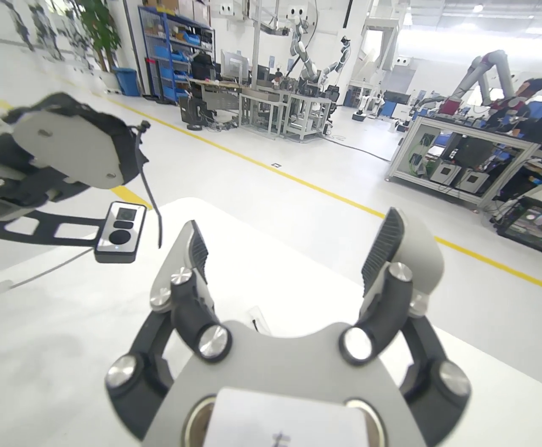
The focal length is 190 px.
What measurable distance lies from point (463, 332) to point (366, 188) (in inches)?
69.25

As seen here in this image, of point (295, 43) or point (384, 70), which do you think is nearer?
point (295, 43)

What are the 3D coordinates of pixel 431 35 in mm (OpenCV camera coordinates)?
(3578, -4293, 4669)

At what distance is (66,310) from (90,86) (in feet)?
20.192

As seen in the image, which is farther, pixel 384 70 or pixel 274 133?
pixel 384 70

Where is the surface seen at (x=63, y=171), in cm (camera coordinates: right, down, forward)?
(-15.3, -2.6, 12.9)

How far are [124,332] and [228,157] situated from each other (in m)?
2.581

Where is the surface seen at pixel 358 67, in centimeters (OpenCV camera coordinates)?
(201.8, -400.0, 534.4)

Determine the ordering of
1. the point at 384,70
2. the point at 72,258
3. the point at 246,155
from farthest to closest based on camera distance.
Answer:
the point at 384,70, the point at 246,155, the point at 72,258

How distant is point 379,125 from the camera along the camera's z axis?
5.900 meters

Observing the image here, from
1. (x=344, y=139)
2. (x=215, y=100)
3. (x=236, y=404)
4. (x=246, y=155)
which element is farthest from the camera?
(x=344, y=139)

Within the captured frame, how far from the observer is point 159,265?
39.2 centimetres

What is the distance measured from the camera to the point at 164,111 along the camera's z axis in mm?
3820

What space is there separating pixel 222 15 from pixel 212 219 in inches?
249.83

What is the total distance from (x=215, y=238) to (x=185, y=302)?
44.4cm

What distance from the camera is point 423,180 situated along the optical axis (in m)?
2.654

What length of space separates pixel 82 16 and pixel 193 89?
2.498 metres

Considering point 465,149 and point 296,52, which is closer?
point 465,149

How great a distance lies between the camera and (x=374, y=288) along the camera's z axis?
75mm

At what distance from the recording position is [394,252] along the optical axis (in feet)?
0.254

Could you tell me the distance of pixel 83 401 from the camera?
0.224 m

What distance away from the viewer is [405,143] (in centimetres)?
265.2

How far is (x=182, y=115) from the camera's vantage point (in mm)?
3455
